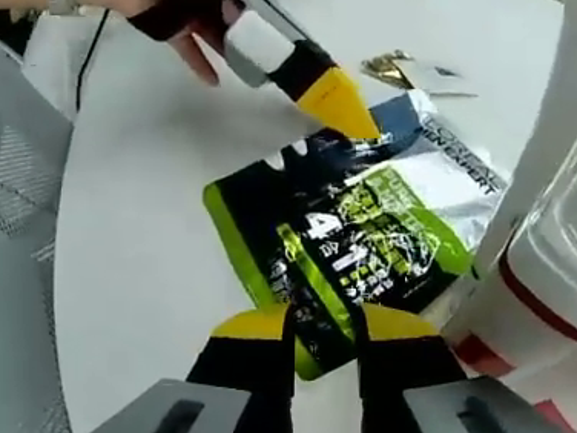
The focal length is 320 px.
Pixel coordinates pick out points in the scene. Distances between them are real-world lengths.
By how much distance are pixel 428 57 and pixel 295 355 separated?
29.1 cm

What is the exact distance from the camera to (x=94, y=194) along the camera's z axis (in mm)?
189

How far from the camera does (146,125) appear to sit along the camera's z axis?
0.761 ft

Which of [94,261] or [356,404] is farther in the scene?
[94,261]

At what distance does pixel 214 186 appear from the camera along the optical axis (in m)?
0.181

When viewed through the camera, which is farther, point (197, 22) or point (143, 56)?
point (143, 56)

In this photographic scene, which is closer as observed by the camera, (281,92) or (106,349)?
(106,349)

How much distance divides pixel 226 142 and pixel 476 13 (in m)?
0.469

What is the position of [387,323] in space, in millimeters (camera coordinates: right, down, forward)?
(30, 35, 97)

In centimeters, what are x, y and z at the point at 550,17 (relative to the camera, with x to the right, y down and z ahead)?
(53.5, -39.0, 40.9)

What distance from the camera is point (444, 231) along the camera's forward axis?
0.473 ft

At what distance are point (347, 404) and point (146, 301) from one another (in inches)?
3.84

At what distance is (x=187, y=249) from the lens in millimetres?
158

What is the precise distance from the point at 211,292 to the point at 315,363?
0.182ft

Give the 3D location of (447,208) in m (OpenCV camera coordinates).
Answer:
(0.081, -0.002, 0.152)

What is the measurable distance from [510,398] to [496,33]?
461 millimetres

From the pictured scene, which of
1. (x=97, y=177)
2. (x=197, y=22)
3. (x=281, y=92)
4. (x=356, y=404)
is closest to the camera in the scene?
(x=356, y=404)

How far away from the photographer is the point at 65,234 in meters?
0.169

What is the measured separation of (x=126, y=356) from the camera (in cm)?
12.3

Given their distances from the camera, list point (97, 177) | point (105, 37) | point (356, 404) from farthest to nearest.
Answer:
point (105, 37)
point (97, 177)
point (356, 404)

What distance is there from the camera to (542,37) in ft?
1.061

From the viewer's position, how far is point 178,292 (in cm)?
14.3

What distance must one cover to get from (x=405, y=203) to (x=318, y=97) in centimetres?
7.0
